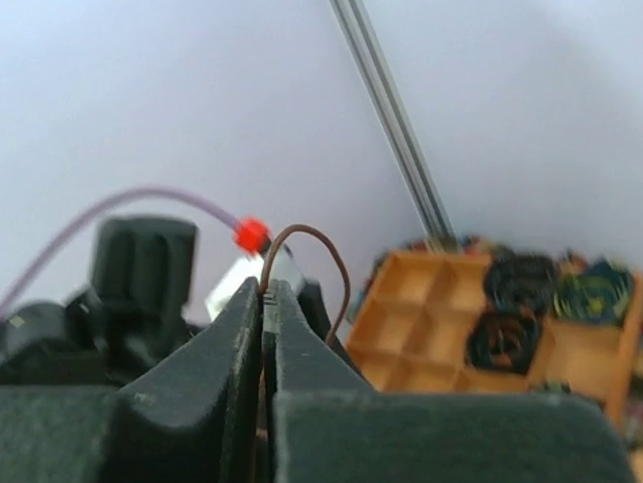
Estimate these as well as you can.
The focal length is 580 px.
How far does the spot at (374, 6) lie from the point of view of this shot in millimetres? 793 mm.
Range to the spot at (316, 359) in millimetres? 91 mm.
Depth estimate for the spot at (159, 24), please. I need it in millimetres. 687 mm.
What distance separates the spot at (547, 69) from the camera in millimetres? 634 mm.
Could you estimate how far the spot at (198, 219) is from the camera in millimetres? 783 mm.
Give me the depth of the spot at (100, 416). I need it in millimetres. 33 mm.
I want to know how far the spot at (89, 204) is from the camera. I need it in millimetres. 697 mm.
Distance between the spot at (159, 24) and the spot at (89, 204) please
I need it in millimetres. 236 mm.
